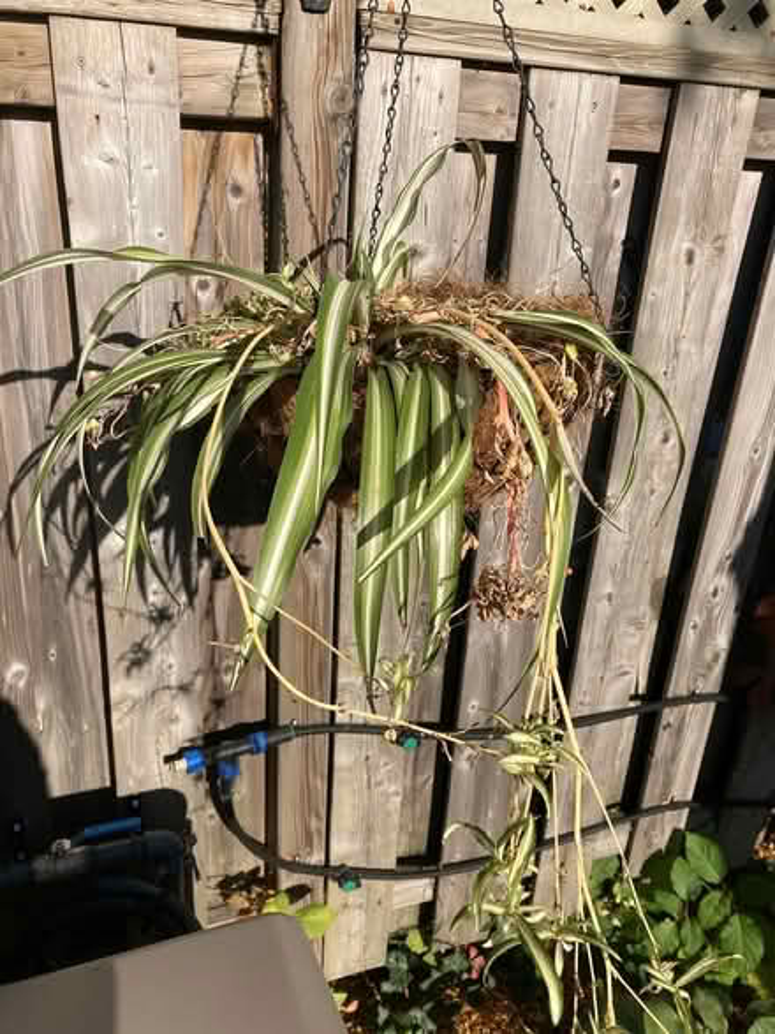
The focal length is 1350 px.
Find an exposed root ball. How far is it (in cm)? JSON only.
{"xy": [508, 596], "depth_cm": 154.7}
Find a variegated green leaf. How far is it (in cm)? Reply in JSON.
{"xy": [296, 494], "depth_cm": 129.6}
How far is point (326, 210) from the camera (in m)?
1.71
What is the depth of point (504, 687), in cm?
211.0
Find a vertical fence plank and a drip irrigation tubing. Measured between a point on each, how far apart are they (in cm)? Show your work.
Vertical fence plank: at (383, 758), depth ≈ 210.0 cm
Drip irrigation tubing: at (351, 874), depth ≈ 212.6 cm
Offset in the image plane ≈ 19.4 cm
Depth offset = 212.6 − 210.0 = 2.6 cm
Total distance = √(offset in the image plane² + depth offset²) = √(19.4² + 2.6²) = 19.6 cm
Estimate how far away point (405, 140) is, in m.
1.71
